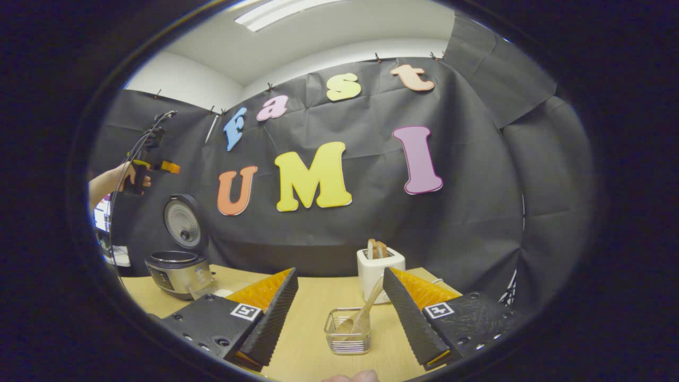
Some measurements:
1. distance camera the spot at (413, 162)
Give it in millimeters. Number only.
616
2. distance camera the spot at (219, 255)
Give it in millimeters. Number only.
872
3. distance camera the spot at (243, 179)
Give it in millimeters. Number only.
864
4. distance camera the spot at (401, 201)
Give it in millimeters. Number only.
628
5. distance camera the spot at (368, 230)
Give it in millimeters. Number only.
658
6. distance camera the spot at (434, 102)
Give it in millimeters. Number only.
587
